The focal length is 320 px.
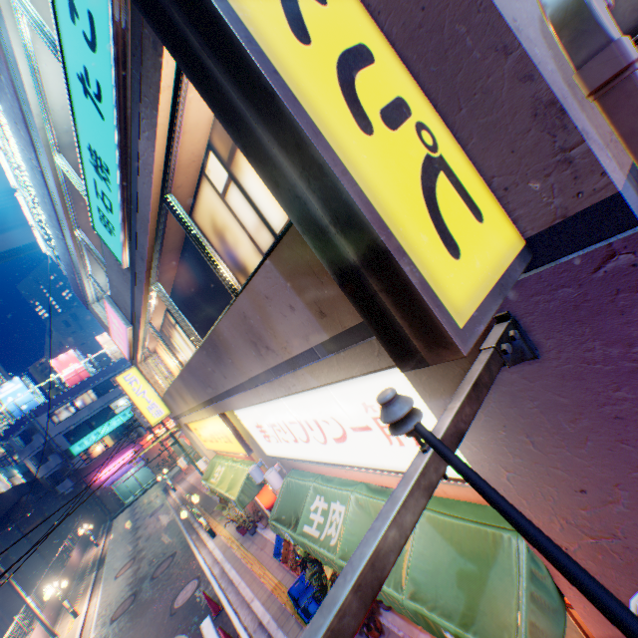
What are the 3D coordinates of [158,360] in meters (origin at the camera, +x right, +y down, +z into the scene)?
(-6.53, 1.68, 12.93)

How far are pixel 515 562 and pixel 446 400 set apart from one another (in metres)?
1.57

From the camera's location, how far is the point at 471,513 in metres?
3.18

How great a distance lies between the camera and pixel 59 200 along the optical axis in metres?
7.21

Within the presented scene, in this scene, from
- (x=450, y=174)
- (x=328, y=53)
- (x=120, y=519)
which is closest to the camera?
(x=328, y=53)

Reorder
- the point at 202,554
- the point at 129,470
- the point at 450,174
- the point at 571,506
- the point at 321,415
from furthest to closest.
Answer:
the point at 129,470 > the point at 202,554 > the point at 321,415 > the point at 571,506 > the point at 450,174

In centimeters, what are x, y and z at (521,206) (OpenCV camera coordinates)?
(91, -50, 143)

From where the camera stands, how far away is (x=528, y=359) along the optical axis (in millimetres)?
1763

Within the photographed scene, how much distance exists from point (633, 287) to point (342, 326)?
181cm

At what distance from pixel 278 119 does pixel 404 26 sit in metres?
0.86

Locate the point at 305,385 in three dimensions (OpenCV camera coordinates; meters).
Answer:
(-0.16, 0.79, 3.81)

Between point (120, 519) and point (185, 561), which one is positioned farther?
point (120, 519)

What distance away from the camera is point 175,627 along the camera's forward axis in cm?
1137

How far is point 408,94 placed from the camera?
4.57 ft

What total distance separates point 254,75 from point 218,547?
17.5 m

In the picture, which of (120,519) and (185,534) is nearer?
(185,534)

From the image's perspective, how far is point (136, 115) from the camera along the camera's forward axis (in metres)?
3.18

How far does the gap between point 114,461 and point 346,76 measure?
1999 inches

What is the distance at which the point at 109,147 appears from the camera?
12.4ft

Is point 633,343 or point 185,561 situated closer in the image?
point 633,343

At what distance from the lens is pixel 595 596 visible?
0.56 metres

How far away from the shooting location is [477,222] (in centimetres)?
134

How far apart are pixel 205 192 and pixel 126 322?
21.3 feet
